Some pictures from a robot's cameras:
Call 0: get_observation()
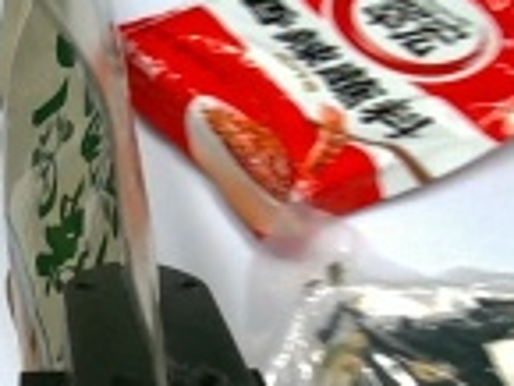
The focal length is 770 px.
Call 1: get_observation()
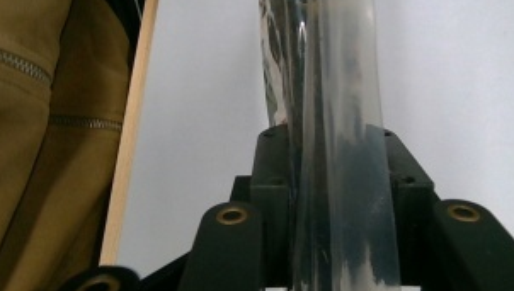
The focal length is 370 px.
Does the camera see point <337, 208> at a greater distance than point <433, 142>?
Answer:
no
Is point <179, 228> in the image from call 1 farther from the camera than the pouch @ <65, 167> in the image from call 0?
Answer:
yes
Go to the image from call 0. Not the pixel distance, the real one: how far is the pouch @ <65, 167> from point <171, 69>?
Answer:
21.3 cm
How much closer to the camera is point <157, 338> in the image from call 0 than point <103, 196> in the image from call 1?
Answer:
19.4 cm
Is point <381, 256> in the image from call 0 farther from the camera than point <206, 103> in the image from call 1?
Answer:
yes
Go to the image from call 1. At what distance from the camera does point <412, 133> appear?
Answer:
26.9 cm
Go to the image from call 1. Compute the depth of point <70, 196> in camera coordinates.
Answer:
27.0 cm
